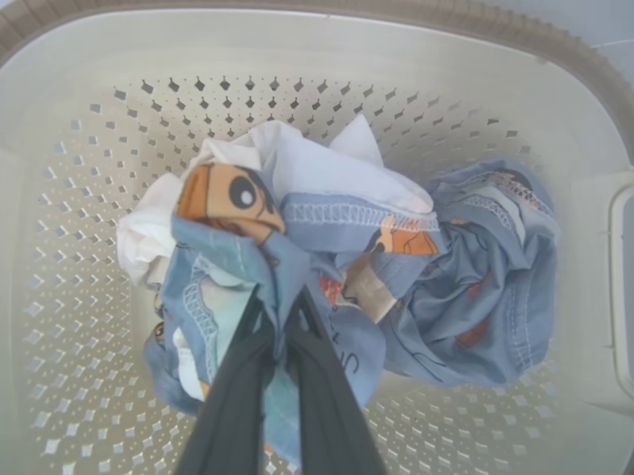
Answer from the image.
how far apart the spot at (x=587, y=245) and the basket at pixel (x=290, y=39)
Give it in centimetres. Number only. 17.3
I want to know how far the spot at (x=536, y=78) is from the spot at (x=209, y=87). Give it in centimetres. Number only. 15.1
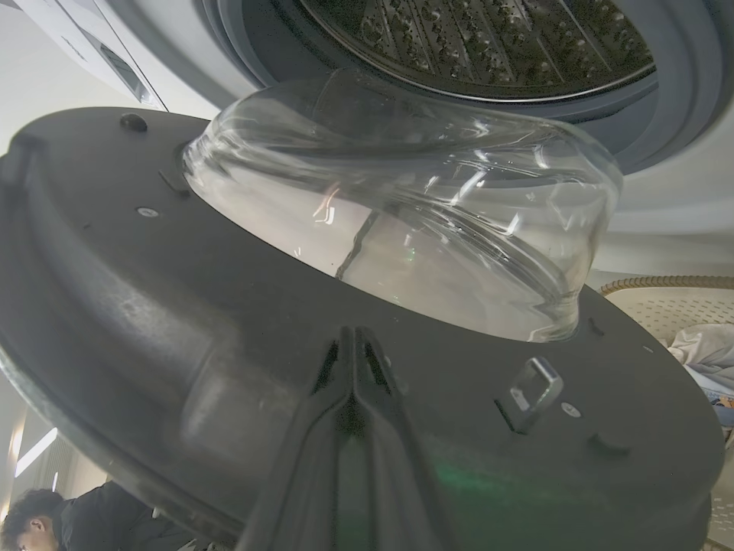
how far apart the spot at (x=405, y=21) and the spot at (x=697, y=76)
Give it in centimetres. Number only. 32.5
I want to know how far the spot at (x=713, y=176) is from the spot at (x=511, y=68). Give it in centimetres. Number only. 21.7
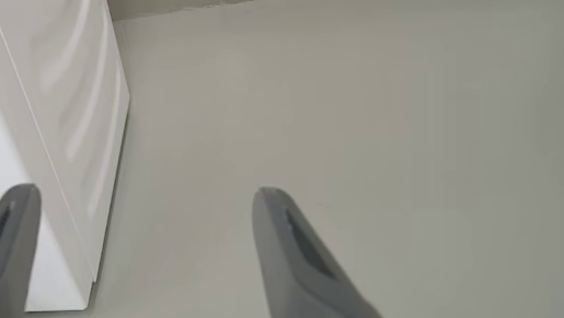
how far apart the spot at (x=468, y=2) and the spot at (x=225, y=227)
Give it in centimetres. Number only. 63.9
I want to know how far the spot at (x=334, y=114) is from the spot at (x=490, y=152). Give it in centimetres. Number only. 19.6
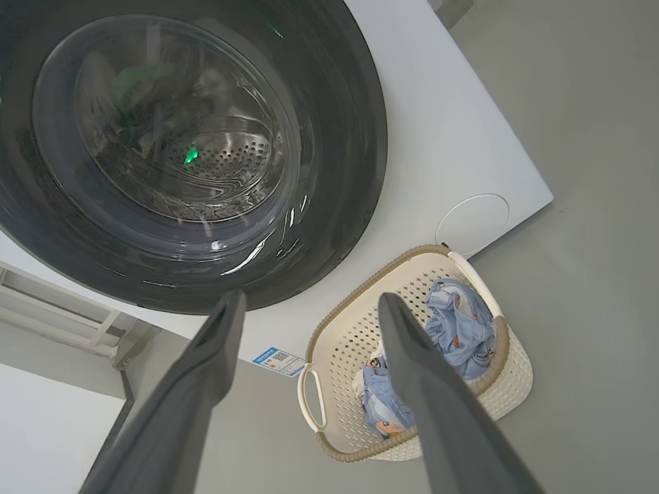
how far apart the basket at pixel (x=511, y=378) and the spot at (x=601, y=154)
Give it in centimetres. Number only. 36.0
I want to know how far the spot at (x=248, y=171) is from the spot at (x=451, y=114). Give it in centimetres. Number only. 25.8
